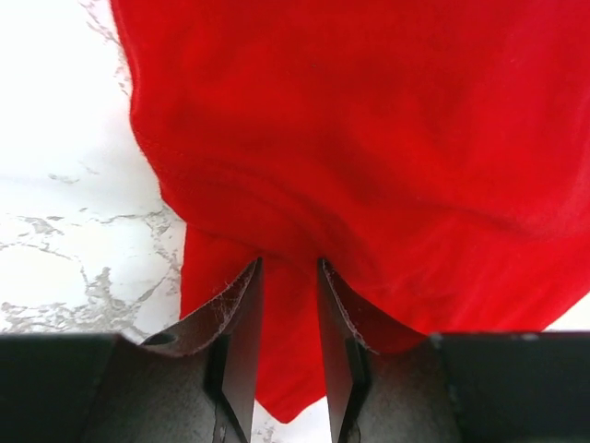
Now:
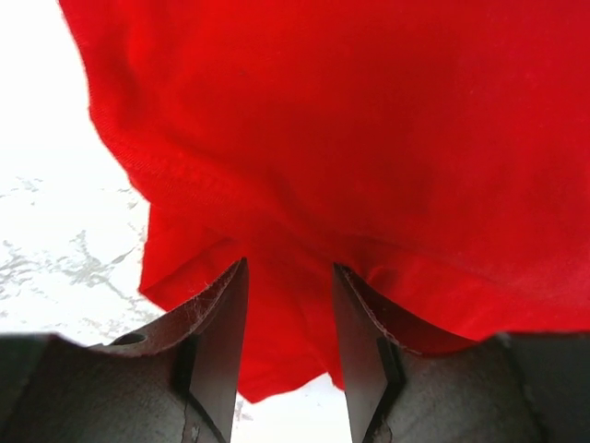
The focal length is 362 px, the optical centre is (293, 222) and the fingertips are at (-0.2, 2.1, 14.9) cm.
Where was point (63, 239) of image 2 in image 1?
[80, 285]
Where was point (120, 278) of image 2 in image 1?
[145, 318]
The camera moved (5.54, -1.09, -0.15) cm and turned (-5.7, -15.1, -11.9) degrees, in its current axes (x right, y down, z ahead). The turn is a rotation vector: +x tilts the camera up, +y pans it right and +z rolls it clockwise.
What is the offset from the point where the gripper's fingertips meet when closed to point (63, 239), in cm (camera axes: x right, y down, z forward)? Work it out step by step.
In image 1: (80, 285)
Lens distortion: small
With the camera's turn undone = (80, 285) rotated by (5.7, 15.1, 11.9) degrees = (190, 213)
Parallax in x = 190 - 63 = 127 px
Pixels from centre = 190 - 293 = -103 px
Depth = (focal length * move right - pixels from centre * move ahead) / parallax = (362 * 5.54 - (-103) * (-0.15)) / 127 = (2005.48 - 15.45) / 127 = 1990.03 / 127 = 15.7 cm
Right of the camera = (x - centre x) * depth / focal length = (63 - 293) * 15.7 / 362 = -10.0 cm
Down from the camera = (y - centre y) * depth / focal length = (239 - 222) * 15.7 / 362 = 0.7 cm
From the fingertips = (right, down, depth) - fingertips = (-10.0, 0.7, 15.7) - (-0.2, 2.1, 14.9) = (-9.8, -1.4, 0.8) cm
Between the fingers? no
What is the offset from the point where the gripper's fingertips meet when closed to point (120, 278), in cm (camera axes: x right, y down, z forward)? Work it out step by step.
In image 1: (145, 318)
Lens distortion: small
With the camera's turn undone = (145, 318) rotated by (5.7, 15.1, 11.9) degrees = (237, 255)
Parallax in x = 237 - 120 = 117 px
Pixels from centre = 237 - 293 = -56 px
Depth = (focal length * move right - pixels from centre * move ahead) / parallax = (362 * 5.54 - (-56) * (-0.15)) / 117 = (2005.48 - 8.4) / 117 = 1997.08 / 117 = 17.1 cm
Right of the camera = (x - centre x) * depth / focal length = (120 - 293) * 17.1 / 362 = -8.2 cm
Down from the camera = (y - centre y) * depth / focal length = (278 - 222) * 17.1 / 362 = 2.6 cm
From the fingertips = (right, down, depth) - fingertips = (-8.2, 2.6, 17.1) - (-0.2, 2.1, 14.9) = (-8.0, 0.5, 2.2) cm
Between the fingers? no
